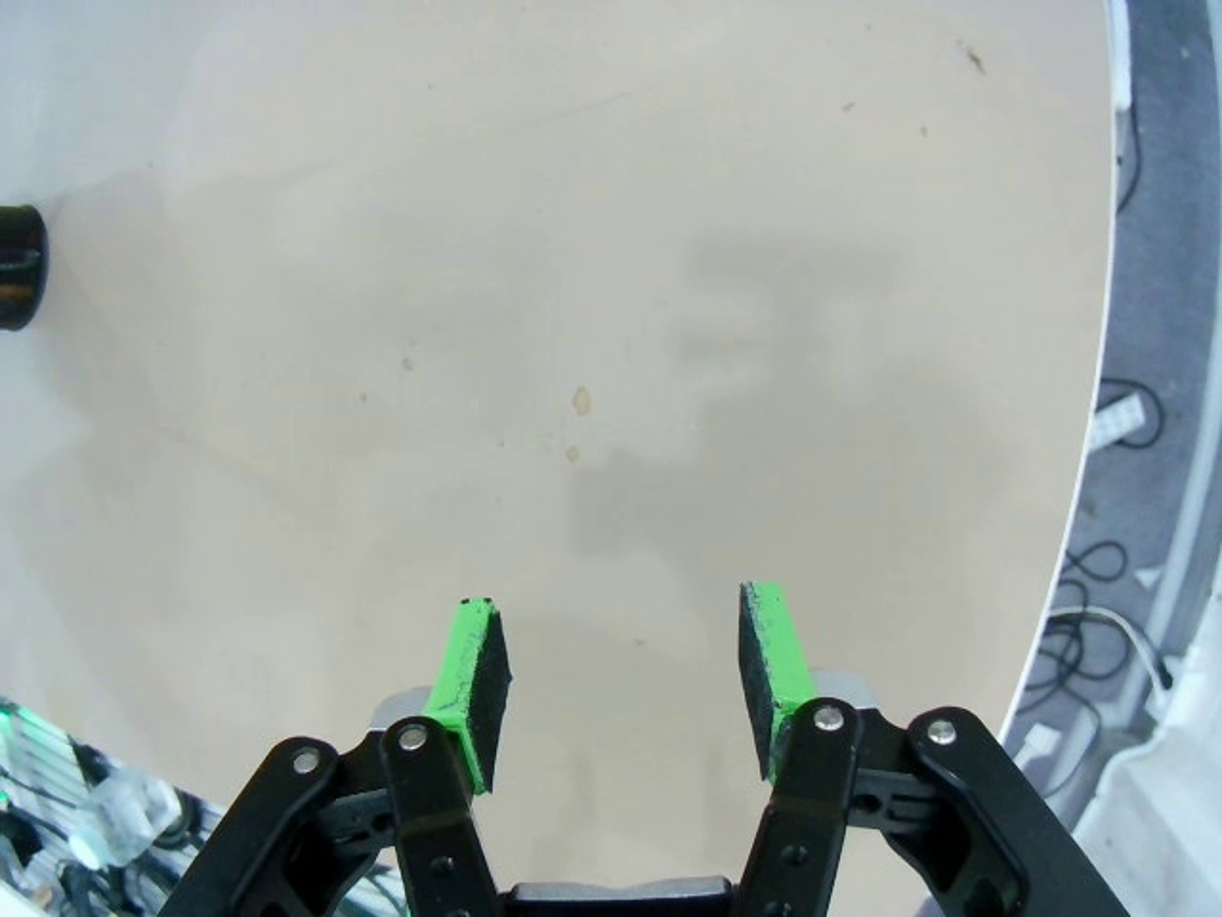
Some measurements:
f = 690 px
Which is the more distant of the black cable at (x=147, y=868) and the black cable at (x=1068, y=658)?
black cable at (x=1068, y=658)

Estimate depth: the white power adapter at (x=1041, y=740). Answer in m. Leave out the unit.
1.12

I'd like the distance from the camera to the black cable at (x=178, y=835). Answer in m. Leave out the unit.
0.54

